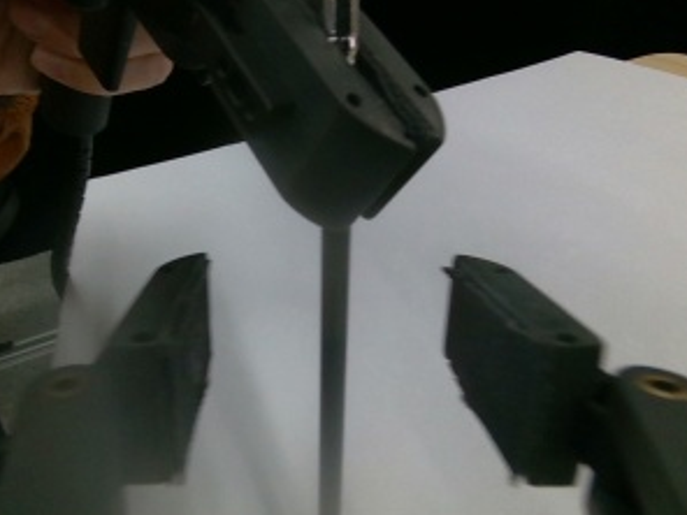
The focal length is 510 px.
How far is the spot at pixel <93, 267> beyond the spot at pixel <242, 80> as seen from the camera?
9.2 in.
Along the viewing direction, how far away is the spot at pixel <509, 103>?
17.7 in.
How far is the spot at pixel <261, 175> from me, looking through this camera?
15.8 in.
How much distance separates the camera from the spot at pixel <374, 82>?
3.6 in.
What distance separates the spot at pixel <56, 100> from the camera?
6.5 in.
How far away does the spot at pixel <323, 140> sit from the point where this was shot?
3.2 in.
